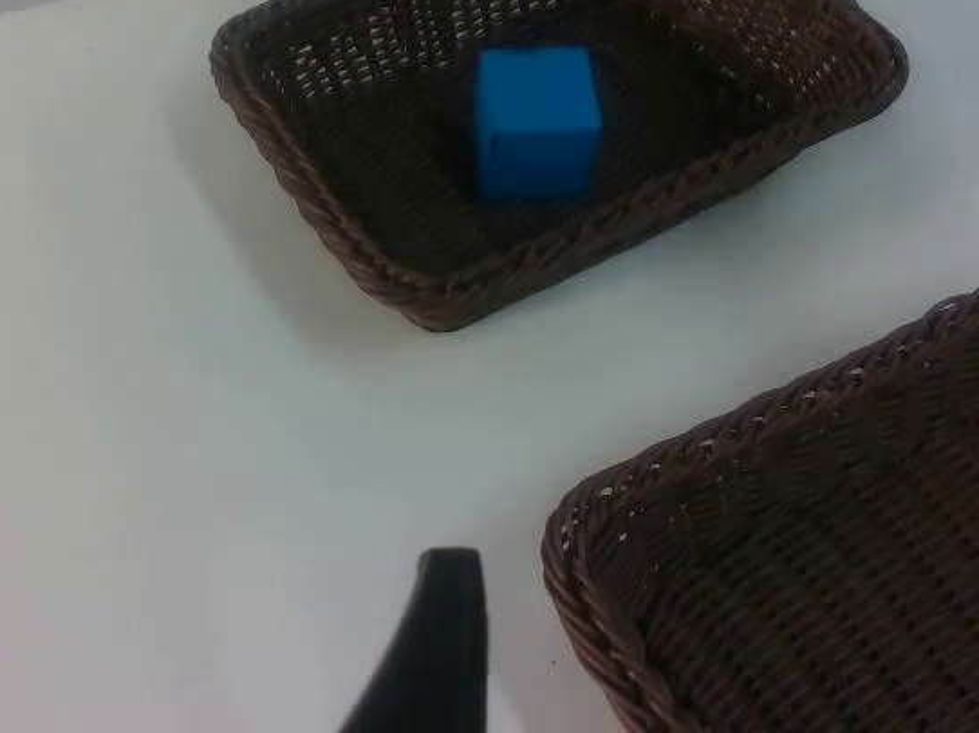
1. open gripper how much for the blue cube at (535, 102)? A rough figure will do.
56 mm
